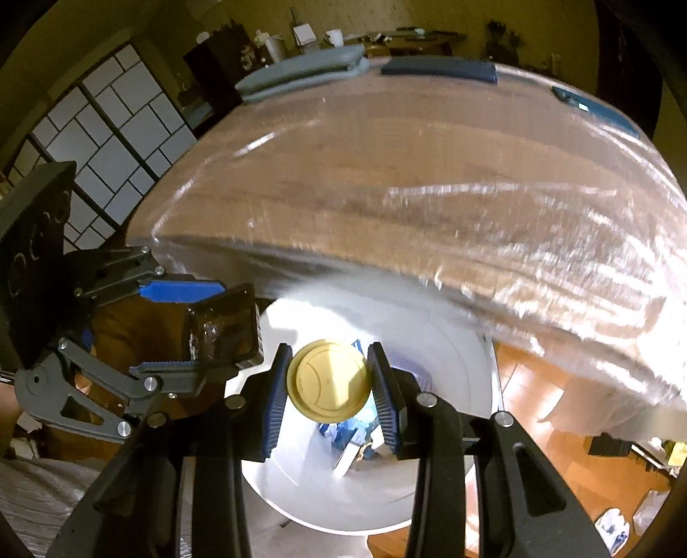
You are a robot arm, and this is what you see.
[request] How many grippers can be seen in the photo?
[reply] There are two grippers in view.
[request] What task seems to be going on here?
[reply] Dropping an item into a bin.
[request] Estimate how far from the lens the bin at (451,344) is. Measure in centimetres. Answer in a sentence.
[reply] The camera is separated from the bin at (451,344) by 24.7 centimetres.
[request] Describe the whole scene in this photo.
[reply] A black gripper holds a round yellow object above a white, round container with some blue and white items inside. Beside it is a table covered in clear plastic, with folded cloths on top, and another gripper is visible at the left. The room behind is dim, with a wood-look floor and a light panel divided by dark lines.
